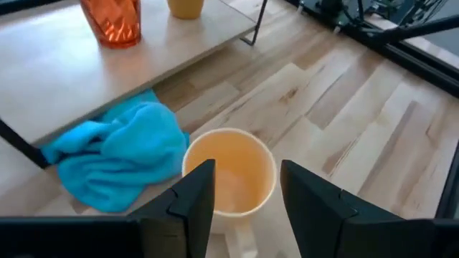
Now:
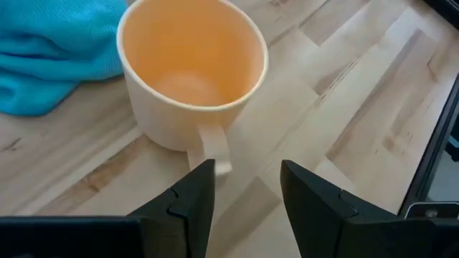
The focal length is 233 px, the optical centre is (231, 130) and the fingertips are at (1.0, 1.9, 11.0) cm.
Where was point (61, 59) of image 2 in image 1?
[136, 171]
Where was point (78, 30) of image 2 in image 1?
[150, 154]
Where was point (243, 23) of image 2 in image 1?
[259, 147]
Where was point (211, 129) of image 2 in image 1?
[242, 228]
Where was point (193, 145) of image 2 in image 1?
[230, 233]
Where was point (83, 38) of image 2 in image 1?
[152, 157]
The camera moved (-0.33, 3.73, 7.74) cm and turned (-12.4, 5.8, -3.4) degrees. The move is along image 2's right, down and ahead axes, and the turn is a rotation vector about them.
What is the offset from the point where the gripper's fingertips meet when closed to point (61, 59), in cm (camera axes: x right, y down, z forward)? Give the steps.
In image 1: (136, 171)
Lens distortion: small
Corrected for the turn = (136, 171) rotated by (12.4, -5.8, 3.4) degrees = (108, 114)
Disparity in y = 114 − 59 = 55 px
Pixels from centre = 114 − 130 = -16 px
Depth = (focal length × move down − pixels from centre × move ahead) ÷ disparity = (233 × 3.73 − (-16) × 7.74) ÷ 55 = (869.09 − (-123.84)) ÷ 55 = 992.93 ÷ 55 = 18.1 cm
Right of the camera ≈ -13.4 cm
Down from the camera ≈ -5.6 cm
From the fingertips = (right, down, depth) − fingertips = (-13.4, -5.6, 18.1) − (1.0, 1.9, 11.0) = (-14.4, -7.5, 7.1) cm
Between the fingers? no
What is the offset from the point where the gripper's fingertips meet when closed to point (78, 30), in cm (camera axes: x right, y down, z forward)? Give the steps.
In image 1: (150, 154)
Lens distortion: small
Corrected for the turn = (150, 154) rotated by (12.4, -5.8, 3.4) degrees = (122, 97)
Disparity in y = 97 − 30 = 67 px
Pixels from centre = 97 − 130 = -33 px
Depth = (focal length × move down − pixels from centre × move ahead) ÷ disparity = (233 × 3.73 − (-33) × 7.74) ÷ 67 = (869.09 − (-255.42)) ÷ 67 = 1124.51 ÷ 67 = 16.8 cm
Right of the camera ≈ -11.2 cm
Down from the camera ≈ -7.3 cm
From the fingertips = (right, down, depth) − fingertips = (-11.2, -7.3, 16.8) − (1.0, 1.9, 11.0) = (-12.2, -9.2, 5.8) cm
Between the fingers? no
